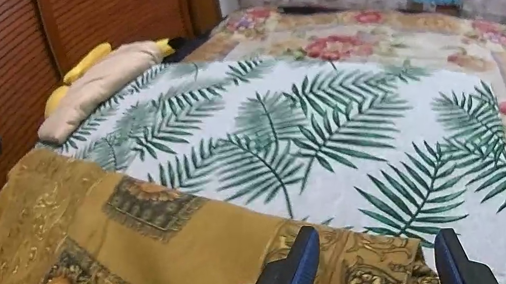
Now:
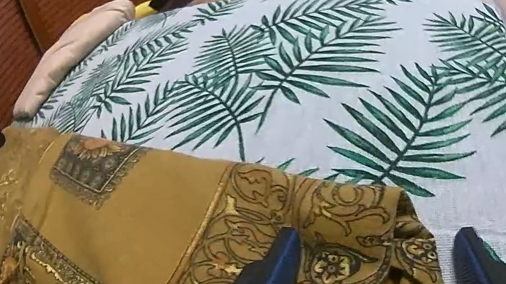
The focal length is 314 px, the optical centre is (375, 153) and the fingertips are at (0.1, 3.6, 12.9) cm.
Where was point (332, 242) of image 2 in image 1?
[368, 264]
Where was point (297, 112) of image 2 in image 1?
[332, 179]
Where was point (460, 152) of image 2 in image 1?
[457, 215]
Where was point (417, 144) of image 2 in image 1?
[425, 209]
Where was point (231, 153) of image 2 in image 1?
[281, 210]
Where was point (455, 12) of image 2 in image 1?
[457, 91]
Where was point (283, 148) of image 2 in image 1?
[323, 209]
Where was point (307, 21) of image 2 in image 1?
[333, 94]
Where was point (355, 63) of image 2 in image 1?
[376, 139]
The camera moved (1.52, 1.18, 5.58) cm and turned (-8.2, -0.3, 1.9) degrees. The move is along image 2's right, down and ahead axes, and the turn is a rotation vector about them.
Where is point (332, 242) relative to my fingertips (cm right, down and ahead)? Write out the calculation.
Match in image 1: (368, 264)
Lens distortion: small
Corrected for the turn = (368, 264) rotated by (8.2, 0.3, -1.9) degrees = (373, 216)
Disparity in x = 373 - 332 = 41 px
Pixels from centre = 373 - 375 = -2 px
Depth = (focal length × move right - pixels from centre × move ahead) / disparity = (314 × 1.52 - (-2) × 5.58) / 41 = (477.28 - (-11.16)) / 41 = 488.44 / 41 = 11.9 cm
Right of the camera = (x - centre x) × depth / focal length = (332 - 375) × 11.9 / 314 = -1.6 cm
Down from the camera = (y - centre y) × depth / focal length = (242 - 153) × 11.9 / 314 = 3.4 cm
Offset = (right, down, depth) - fingertips = (-1.6, 3.4, 11.9) - (0.1, 3.6, 12.9) = (-1.7, -0.2, -1.0) cm
Between the fingers? yes
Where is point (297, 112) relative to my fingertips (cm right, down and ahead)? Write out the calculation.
Match in image 1: (332, 179)
Lens distortion: small
Corrected for the turn = (332, 179) rotated by (8.2, 0.3, -1.9) degrees = (334, 135)
Disparity in x = 334 - 297 = 37 px
Pixels from centre = 334 - 375 = -41 px
Depth = (focal length × move right - pixels from centre × move ahead) / disparity = (314 × 1.52 - (-41) × 5.58) / 37 = (477.28 - (-228.78)) / 37 = 706.06 / 37 = 19.1 cm
Right of the camera ≈ -4.9 cm
Down from the camera ≈ -2.6 cm
Offset = (right, down, depth) - fingertips = (-4.9, -2.6, 19.1) - (0.1, 3.6, 12.9) = (-5.0, -6.2, 6.2) cm
Between the fingers? no
